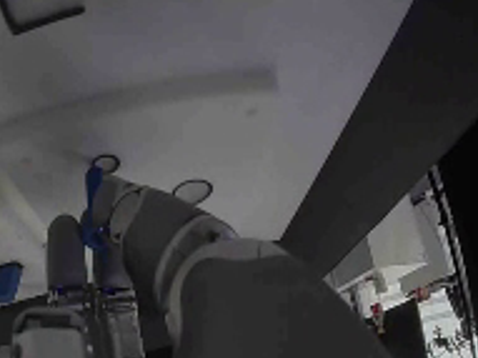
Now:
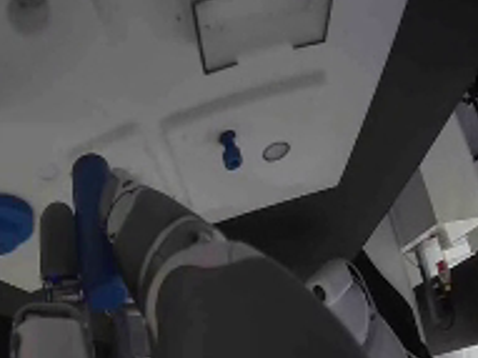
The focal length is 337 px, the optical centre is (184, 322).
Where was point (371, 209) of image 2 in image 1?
[316, 265]
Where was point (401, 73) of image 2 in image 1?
[392, 97]
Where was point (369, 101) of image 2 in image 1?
[339, 131]
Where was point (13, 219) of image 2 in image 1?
out of view
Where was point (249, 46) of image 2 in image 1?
out of view
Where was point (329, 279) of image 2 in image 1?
hidden
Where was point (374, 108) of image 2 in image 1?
[343, 144]
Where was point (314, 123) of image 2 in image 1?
[252, 156]
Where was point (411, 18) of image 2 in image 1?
[428, 7]
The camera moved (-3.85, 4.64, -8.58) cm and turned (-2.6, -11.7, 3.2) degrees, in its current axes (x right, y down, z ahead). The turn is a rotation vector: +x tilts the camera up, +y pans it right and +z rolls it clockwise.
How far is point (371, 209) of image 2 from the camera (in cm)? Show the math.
In image 1: (316, 265)
Lens distortion: too large to triangulate
Depth by eye ≈ 41.1 cm
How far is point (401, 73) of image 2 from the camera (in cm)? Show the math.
In image 1: (392, 97)
Lens distortion: too large to triangulate
Depth by eye ≈ 19.0 cm
